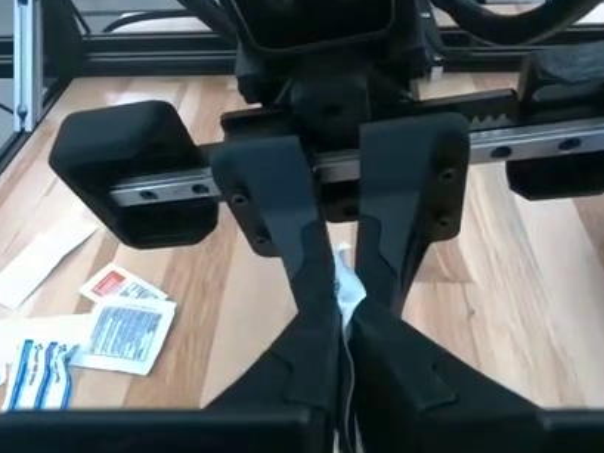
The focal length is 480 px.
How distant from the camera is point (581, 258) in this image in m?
0.336

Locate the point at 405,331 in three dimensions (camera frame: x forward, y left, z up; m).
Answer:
(0.083, -0.018, -0.018)

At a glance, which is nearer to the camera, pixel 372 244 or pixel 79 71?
pixel 372 244

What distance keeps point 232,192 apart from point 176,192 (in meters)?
0.034

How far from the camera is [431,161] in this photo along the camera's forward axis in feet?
0.471

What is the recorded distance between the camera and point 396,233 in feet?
0.466

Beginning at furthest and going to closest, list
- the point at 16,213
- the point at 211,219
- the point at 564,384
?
the point at 16,213
the point at 564,384
the point at 211,219

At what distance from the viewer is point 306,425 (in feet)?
0.114

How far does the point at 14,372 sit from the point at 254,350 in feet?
0.478

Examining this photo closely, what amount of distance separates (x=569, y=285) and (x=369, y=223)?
0.241 m

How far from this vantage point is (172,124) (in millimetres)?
173

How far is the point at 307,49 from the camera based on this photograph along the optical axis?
0.155 metres

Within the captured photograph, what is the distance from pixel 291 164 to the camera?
0.478ft

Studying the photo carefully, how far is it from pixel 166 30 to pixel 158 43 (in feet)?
0.149

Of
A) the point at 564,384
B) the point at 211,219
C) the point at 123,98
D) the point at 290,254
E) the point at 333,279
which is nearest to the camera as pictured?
the point at 333,279

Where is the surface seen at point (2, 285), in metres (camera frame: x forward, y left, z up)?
(0.334, 0.213, -0.042)

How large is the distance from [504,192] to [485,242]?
6.1 cm

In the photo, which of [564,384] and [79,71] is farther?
[79,71]

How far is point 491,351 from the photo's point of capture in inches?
11.40

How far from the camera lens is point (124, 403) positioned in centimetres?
27.4

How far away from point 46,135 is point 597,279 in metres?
0.487

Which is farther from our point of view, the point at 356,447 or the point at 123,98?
the point at 123,98

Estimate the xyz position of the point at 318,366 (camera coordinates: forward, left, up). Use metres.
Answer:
(0.070, -0.002, -0.020)
